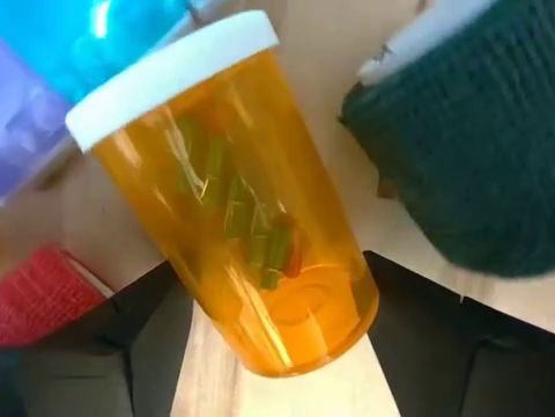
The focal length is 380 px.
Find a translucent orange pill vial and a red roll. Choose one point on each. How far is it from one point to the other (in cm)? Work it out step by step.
Translucent orange pill vial: at (231, 209), depth ~ 7.7 cm
Red roll: at (17, 304), depth ~ 9.1 cm
Difference in the image plane ~ 5.8 cm
Depth difference = 9.1 - 7.7 = 1.4 cm
Straight-line distance = sqrt(difference in the image plane**2 + depth difference**2) = sqrt(5.8**2 + 1.4**2) = 6.0 cm
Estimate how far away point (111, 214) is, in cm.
10.9
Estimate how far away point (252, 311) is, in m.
0.083
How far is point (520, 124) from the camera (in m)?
0.067
